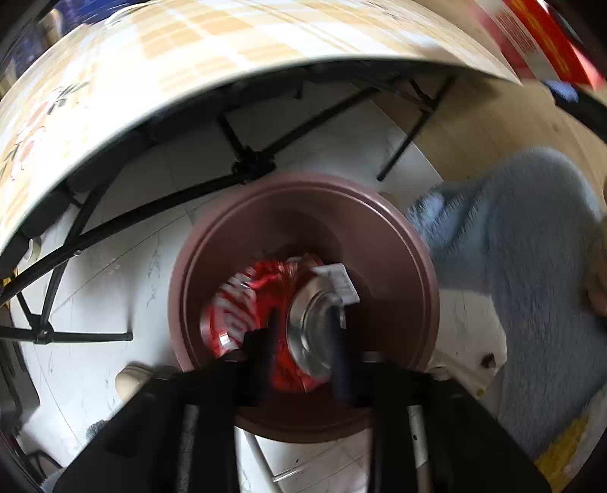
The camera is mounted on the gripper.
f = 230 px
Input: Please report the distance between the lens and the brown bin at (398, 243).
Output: Around 9.6 in
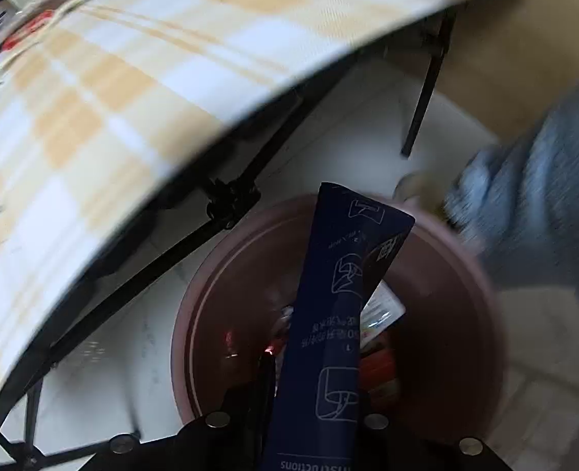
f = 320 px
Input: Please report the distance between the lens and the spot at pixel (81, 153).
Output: Around 3.3 in
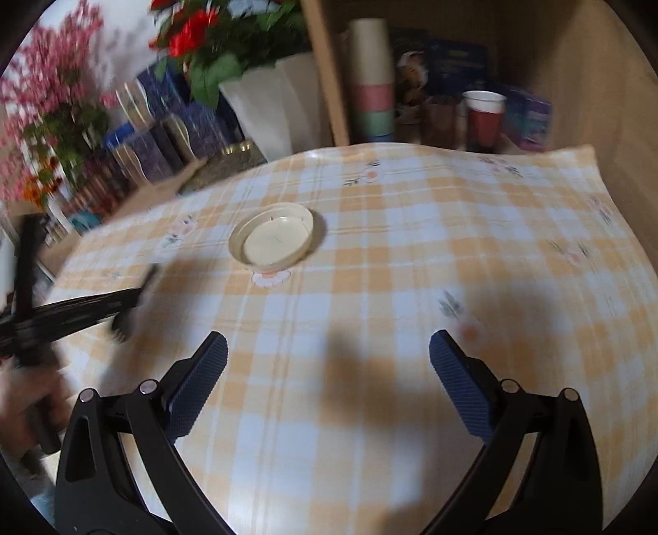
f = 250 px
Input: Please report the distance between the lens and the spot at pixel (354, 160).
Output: Around 13.2 in
